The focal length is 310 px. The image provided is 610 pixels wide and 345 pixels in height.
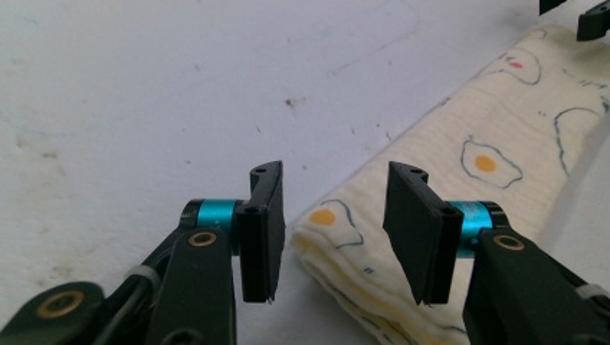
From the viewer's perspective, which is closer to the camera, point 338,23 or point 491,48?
point 338,23

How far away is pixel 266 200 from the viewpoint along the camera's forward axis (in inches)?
2.99

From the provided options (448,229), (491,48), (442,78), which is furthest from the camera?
(491,48)

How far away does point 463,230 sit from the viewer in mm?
77

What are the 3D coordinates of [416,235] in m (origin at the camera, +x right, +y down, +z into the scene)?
(0.029, 0.016, 0.081)

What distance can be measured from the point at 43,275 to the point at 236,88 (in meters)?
0.120

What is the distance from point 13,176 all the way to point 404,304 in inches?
6.30

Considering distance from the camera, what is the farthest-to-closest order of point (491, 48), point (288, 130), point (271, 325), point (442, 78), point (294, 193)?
point (491, 48) → point (442, 78) → point (288, 130) → point (294, 193) → point (271, 325)

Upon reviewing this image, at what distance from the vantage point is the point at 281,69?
0.629 feet

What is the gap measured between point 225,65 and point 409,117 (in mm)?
114

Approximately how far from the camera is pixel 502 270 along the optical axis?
0.060 meters

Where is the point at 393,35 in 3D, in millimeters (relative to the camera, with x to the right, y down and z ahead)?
(67, -105, 237)

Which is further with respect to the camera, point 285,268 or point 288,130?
point 288,130

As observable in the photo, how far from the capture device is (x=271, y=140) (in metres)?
0.160

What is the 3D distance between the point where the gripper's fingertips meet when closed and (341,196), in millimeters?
23

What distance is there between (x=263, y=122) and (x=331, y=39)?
0.095 meters

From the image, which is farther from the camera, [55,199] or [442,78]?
[442,78]

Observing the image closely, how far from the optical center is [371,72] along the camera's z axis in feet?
0.676

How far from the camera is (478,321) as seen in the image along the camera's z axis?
69 mm

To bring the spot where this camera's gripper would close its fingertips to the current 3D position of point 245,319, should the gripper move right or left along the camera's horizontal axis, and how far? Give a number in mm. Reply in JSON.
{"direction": "left", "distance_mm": 31}

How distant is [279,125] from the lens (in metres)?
0.166

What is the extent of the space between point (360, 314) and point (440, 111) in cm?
12.4

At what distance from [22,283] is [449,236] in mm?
136

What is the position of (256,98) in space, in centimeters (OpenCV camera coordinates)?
(-2.7, -4.1, 17.4)

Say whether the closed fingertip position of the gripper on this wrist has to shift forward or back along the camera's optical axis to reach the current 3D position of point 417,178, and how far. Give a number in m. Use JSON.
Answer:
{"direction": "back", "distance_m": 0.022}

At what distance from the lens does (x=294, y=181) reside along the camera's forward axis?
0.149m

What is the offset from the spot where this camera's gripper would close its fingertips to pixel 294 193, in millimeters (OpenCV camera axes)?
(-15, 2, 32)
